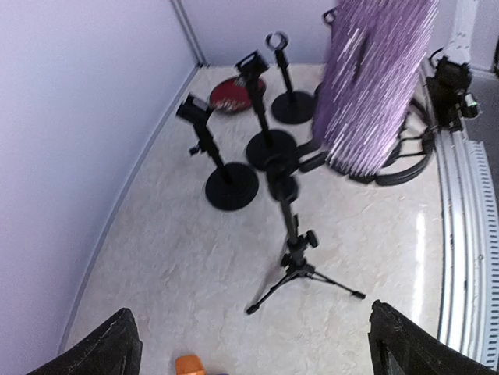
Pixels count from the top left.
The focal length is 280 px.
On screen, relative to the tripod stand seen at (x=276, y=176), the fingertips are lower.
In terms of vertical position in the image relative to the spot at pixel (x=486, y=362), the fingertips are further up.
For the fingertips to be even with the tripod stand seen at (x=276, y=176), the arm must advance 0.11 meters.
